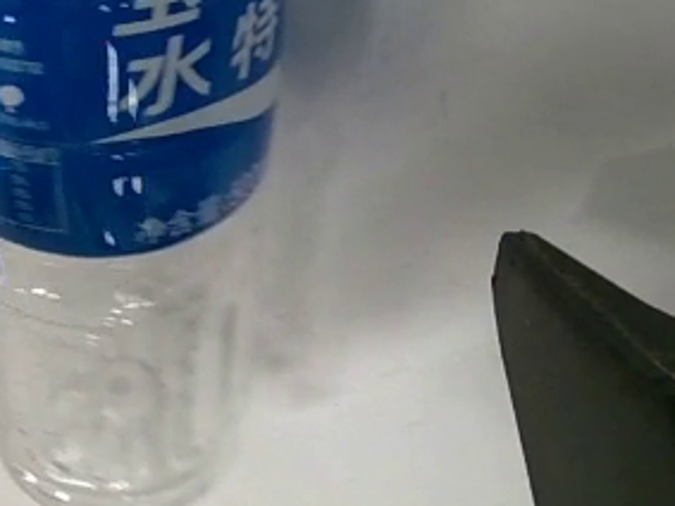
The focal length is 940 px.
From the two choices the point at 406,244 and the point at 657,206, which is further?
the point at 406,244

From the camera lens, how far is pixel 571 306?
113 millimetres

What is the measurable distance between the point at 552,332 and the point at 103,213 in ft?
0.218

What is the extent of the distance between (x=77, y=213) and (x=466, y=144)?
0.076m

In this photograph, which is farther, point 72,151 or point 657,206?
point 657,206

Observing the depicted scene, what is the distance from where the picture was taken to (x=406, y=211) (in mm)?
198

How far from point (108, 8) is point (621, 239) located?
10.5 cm

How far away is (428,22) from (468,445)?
0.390ft

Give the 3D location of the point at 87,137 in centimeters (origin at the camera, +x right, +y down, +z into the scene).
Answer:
(-3.6, -1.6, 13.0)

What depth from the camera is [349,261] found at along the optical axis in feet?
0.714

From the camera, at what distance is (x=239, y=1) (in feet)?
0.423

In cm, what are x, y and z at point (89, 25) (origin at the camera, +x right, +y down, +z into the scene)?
(-3.3, -3.0, 11.9)

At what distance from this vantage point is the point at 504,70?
164mm

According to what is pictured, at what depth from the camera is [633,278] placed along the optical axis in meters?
0.182

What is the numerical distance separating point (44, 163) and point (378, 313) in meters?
0.109

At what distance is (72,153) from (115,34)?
0.067 ft

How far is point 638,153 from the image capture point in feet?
0.535

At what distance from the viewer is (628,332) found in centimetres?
10.2

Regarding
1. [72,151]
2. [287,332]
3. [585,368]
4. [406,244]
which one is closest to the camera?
[585,368]

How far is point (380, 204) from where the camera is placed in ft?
0.658

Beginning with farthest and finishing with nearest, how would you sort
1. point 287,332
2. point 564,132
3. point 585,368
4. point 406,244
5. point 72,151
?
point 287,332
point 406,244
point 564,132
point 72,151
point 585,368

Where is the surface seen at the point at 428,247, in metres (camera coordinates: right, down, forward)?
(0.019, -0.002, 0.203)
